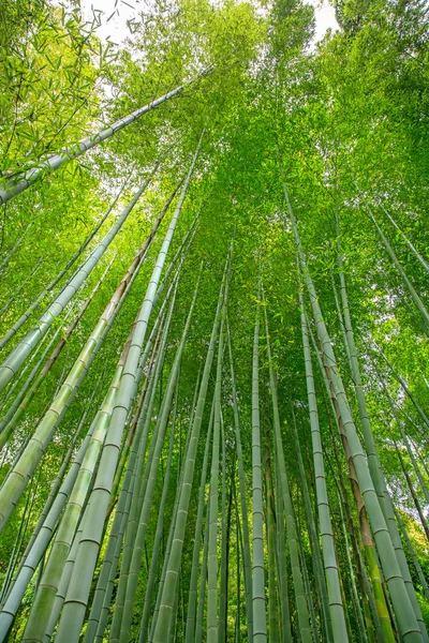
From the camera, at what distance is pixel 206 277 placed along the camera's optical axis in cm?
458

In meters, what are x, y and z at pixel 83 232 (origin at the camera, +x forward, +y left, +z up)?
(4.93, 1.79, 1.22)

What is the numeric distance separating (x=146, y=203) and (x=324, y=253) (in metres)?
3.05

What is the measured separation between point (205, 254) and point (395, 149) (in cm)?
258

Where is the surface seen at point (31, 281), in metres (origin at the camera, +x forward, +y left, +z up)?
(4.02, 2.03, 0.45)

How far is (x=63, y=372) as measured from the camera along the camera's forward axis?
4254mm

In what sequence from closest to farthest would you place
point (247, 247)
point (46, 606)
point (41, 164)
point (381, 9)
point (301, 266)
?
point (46, 606), point (41, 164), point (301, 266), point (247, 247), point (381, 9)

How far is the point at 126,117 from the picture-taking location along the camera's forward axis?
106 inches

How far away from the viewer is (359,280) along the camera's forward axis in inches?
172

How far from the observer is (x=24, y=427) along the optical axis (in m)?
5.47

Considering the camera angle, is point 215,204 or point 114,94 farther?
point 215,204

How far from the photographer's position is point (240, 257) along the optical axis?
14.7 feet

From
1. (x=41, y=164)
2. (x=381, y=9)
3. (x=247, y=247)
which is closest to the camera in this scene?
(x=41, y=164)

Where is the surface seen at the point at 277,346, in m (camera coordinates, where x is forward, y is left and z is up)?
(4.25, -0.74, -0.30)

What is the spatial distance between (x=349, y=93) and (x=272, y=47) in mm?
1847

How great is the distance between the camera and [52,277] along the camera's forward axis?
4.17 m

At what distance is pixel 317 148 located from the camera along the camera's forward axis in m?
4.29

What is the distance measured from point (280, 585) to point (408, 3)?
712 cm

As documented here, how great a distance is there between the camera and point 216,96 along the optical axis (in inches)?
166

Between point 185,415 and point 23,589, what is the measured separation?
11.2 ft

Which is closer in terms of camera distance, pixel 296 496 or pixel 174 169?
pixel 174 169

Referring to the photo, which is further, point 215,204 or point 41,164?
point 215,204

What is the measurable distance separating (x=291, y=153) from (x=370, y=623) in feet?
14.8
